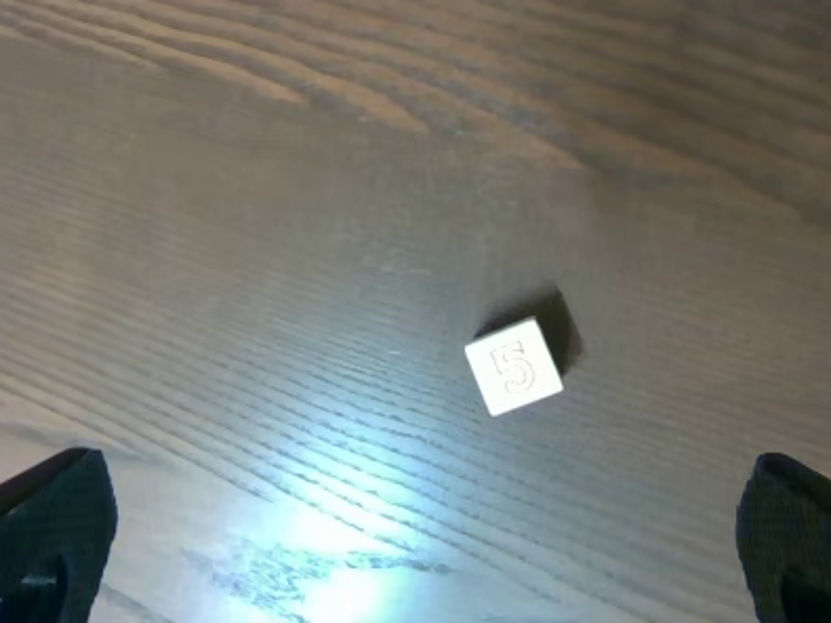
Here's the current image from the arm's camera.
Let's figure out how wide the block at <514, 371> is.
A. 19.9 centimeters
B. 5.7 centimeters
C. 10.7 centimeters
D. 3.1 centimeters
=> D
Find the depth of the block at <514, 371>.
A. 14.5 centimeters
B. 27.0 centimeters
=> B
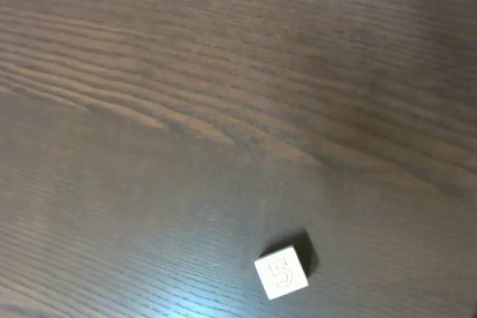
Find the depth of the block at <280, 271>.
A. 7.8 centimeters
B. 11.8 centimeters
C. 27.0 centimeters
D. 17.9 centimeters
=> C
